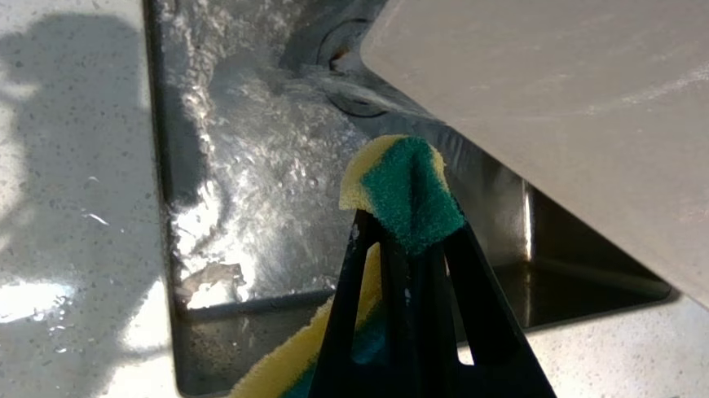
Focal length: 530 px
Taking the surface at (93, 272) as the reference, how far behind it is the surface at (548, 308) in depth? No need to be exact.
~122 mm
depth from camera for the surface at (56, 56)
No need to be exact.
~341 mm
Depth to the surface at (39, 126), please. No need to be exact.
~335 mm
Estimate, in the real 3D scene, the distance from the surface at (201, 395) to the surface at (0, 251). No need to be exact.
~161 mm
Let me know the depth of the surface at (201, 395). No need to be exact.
~371 mm
